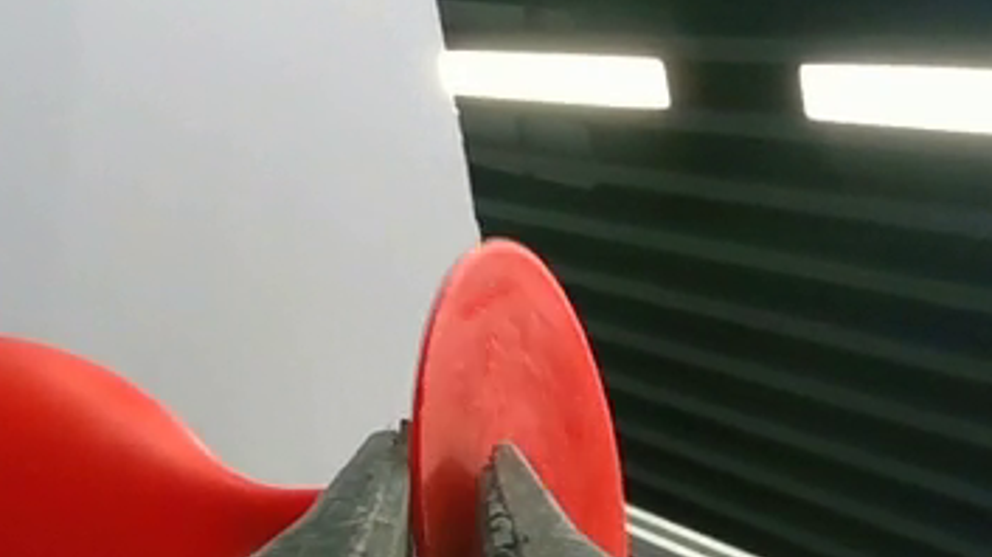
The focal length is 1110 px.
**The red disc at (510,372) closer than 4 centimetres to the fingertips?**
yes

